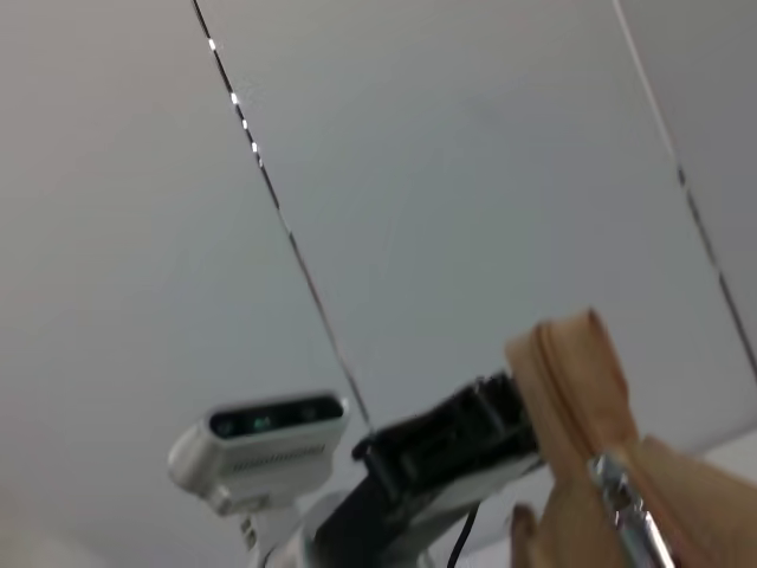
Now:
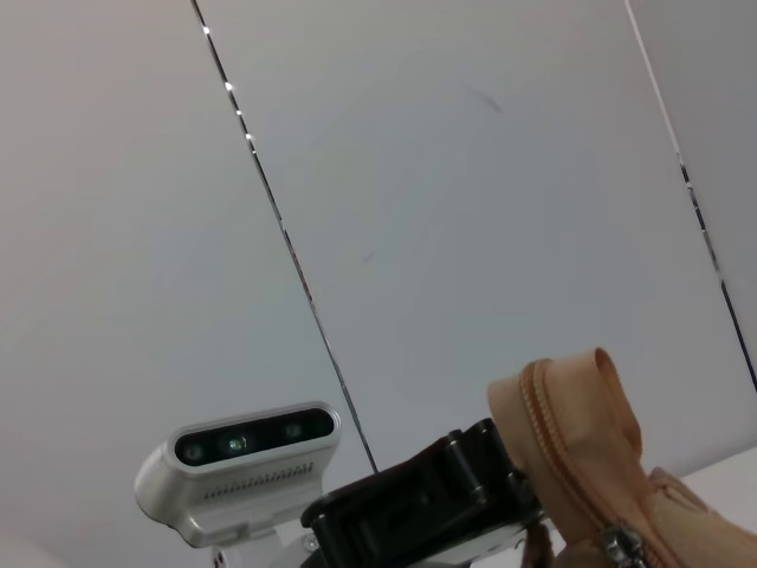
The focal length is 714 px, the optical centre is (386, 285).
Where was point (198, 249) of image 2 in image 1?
[208, 255]
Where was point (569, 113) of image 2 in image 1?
[564, 114]
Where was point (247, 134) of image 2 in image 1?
[253, 143]
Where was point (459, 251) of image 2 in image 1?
[461, 251]
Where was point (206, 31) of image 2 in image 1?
[212, 46]
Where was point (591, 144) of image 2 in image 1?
[587, 144]
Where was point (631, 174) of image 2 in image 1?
[626, 172]
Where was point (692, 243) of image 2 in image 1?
[688, 237]
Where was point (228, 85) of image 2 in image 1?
[234, 98]
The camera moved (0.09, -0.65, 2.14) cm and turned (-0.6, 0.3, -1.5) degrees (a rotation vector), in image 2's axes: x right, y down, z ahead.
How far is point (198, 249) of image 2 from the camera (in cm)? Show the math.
Same point in image 1: (208, 255)
Lens distortion: small
With the camera's turn undone = (208, 255) rotated by (0.6, -0.3, 1.5) degrees = (205, 243)
Parallax in x = 205 - 198 = 7 px, too small to triangulate
Depth: about 69.2 cm
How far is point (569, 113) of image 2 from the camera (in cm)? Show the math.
Same point in image 1: (564, 114)
Lens distortion: small
With the camera's turn undone = (564, 114) rotated by (0.6, -0.3, 1.5) degrees = (565, 111)
Parallax in x = 565 - 569 = -4 px, too small to triangulate
Depth: about 73.1 cm
